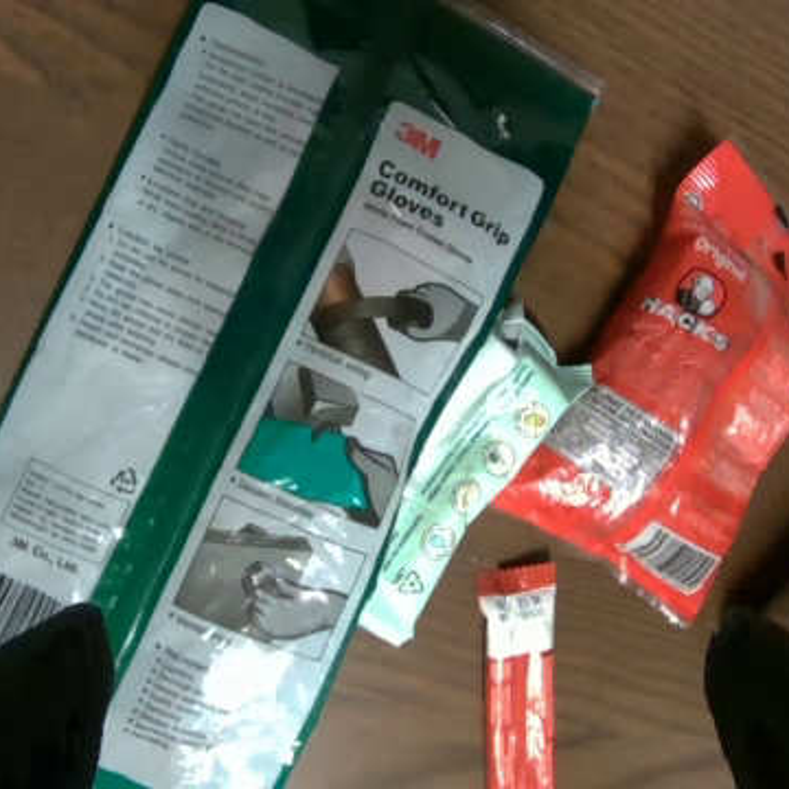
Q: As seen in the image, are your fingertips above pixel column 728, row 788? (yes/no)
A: yes
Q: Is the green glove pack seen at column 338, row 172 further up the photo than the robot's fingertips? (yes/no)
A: yes
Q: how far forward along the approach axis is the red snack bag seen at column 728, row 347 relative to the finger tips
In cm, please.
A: 17.3 centimetres
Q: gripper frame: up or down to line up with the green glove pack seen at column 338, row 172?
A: up
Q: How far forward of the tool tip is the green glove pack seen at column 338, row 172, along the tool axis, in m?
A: 0.170 metres
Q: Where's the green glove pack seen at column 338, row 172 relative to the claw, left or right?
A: left
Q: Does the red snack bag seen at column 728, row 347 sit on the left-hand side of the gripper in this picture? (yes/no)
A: no
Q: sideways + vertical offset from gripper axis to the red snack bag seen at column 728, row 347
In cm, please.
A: right: 12.1 centimetres and down: 2.7 centimetres
